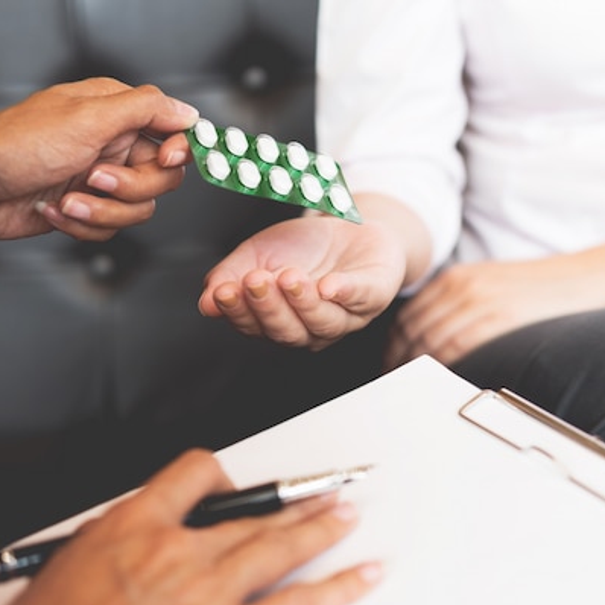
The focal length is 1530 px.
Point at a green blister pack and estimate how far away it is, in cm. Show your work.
Location: (269, 169)
Edge pixels: (186, 136), (353, 199)
Apparent size = √((353 - 186)² + (199 - 136)²) = 178 px
True size ≈ 8.3 cm
Depth = focal length × true size / apparent size = 1530 × 8.3 / 178 = 71.3 cm
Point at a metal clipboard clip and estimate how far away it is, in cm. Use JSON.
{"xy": [578, 456], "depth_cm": 61.7}
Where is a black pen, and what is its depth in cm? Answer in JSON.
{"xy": [196, 517], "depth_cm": 59.0}
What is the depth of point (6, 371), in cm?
92.5
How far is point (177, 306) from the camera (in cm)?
94.1
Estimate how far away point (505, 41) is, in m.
0.845
